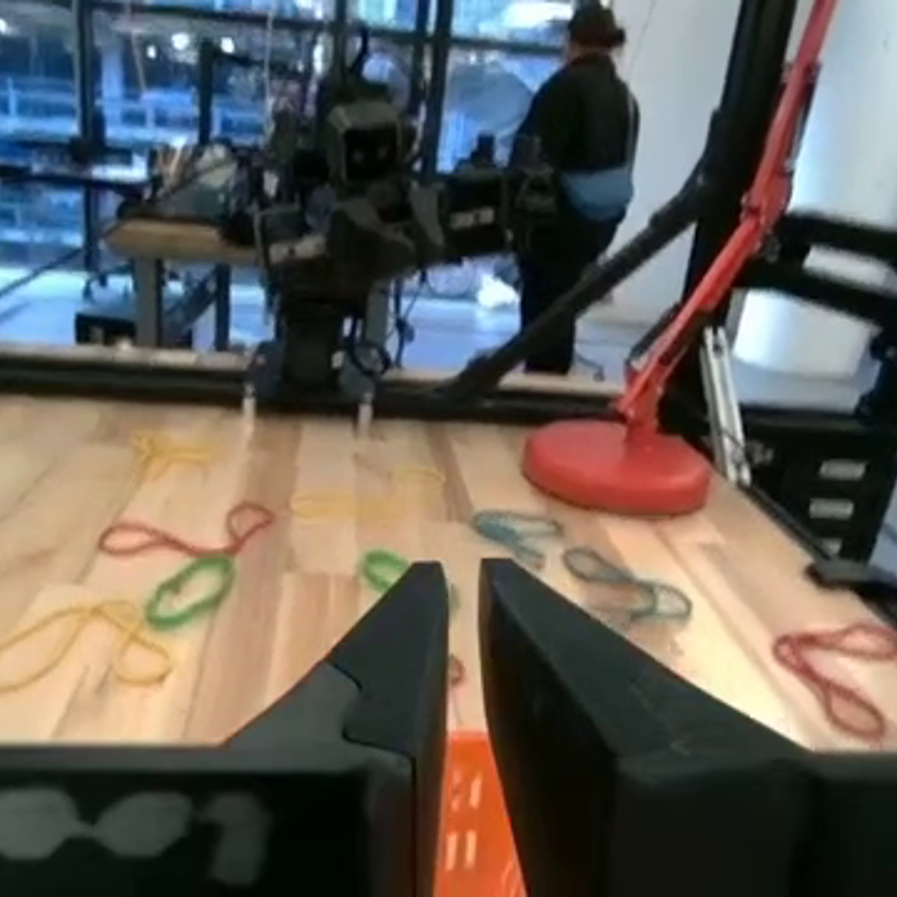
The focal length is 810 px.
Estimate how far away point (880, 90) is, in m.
3.893
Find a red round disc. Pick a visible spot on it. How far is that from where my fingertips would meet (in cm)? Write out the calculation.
Where the fingertips would meet: at (471, 598), depth ~ 11.0 cm
Red round disc: at (621, 474), depth ~ 61.9 cm
Ahead = object depth - fingertip depth = 61.9 - 11.0 = 50.9 cm
Right of the fingertips ~ 16.3 cm
Down from the fingertips ~ -0.6 cm
Total distance = sqrt(ahead**2 + right**2 + down**2) = sqrt(50.9**2 + 16.3**2 + (-0.6)**2) = 53.4 cm
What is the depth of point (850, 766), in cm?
3.6
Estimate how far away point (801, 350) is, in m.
4.084
